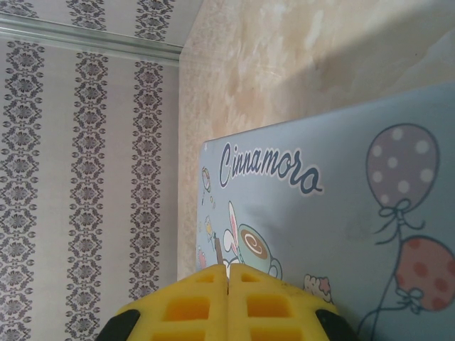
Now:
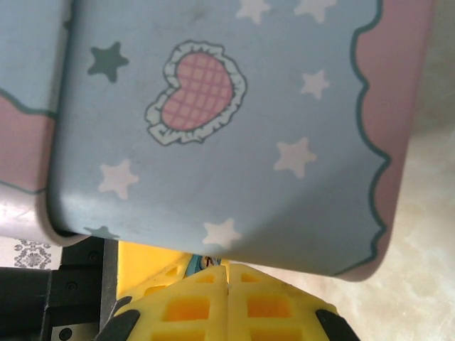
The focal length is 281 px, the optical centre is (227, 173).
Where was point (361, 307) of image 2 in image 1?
out of view
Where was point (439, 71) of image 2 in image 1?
out of view
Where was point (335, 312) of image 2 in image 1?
on the gripper
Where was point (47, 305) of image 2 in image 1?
out of view
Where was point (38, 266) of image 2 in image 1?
[16, 314]
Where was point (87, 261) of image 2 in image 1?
out of view
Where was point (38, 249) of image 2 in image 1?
[18, 294]
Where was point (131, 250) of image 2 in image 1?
out of view
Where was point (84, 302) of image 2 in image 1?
out of view
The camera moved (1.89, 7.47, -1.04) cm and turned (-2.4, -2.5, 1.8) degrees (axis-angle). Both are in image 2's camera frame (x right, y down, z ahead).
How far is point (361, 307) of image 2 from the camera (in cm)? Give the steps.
Same point in image 1: out of view, so can't triangulate
Estimated depth ≈ 14.9 cm
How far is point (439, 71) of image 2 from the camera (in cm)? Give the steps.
Same point in image 1: out of view, so can't triangulate
Estimated depth ≈ 10.8 cm
